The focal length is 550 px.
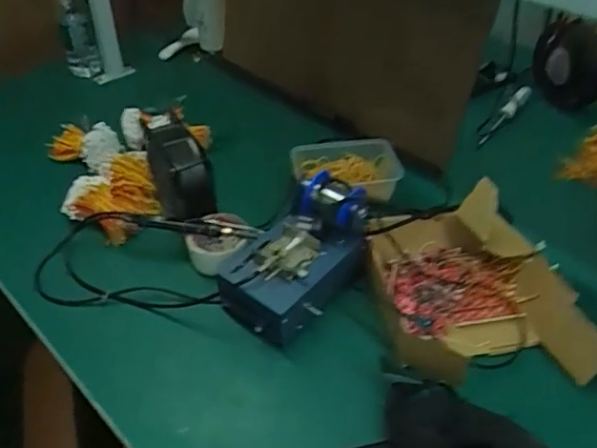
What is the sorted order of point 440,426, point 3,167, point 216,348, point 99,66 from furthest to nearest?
point 3,167, point 99,66, point 216,348, point 440,426

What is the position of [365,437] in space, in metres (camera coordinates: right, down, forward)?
(0.074, 0.234, 0.607)

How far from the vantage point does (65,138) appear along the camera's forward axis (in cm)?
96.0

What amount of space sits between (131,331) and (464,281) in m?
0.45

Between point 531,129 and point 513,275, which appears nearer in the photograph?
point 513,275

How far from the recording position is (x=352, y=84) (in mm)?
1030

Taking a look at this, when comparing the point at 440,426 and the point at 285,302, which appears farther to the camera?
the point at 285,302

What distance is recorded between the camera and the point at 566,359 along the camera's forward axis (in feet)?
2.21

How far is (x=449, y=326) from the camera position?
71.4 cm

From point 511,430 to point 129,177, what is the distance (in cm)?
65.5

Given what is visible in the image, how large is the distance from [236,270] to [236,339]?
9.1cm

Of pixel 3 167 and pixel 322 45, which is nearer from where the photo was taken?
pixel 322 45

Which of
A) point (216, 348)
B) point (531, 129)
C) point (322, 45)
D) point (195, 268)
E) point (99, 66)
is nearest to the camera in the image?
point (216, 348)

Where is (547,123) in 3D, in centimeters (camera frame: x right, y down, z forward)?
(47.3, -19.1, 105.1)

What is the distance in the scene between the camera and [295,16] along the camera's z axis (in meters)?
0.79

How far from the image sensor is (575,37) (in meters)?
1.15

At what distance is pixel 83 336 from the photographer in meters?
0.73

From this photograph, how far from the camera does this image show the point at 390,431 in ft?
1.97

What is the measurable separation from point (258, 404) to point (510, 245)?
38.9cm

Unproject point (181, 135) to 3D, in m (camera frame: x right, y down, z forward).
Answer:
(-0.166, -0.126, 0.789)

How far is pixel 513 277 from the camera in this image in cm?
74.6

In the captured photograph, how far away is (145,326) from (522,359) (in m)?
0.49

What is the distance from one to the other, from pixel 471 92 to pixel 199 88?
0.59 meters
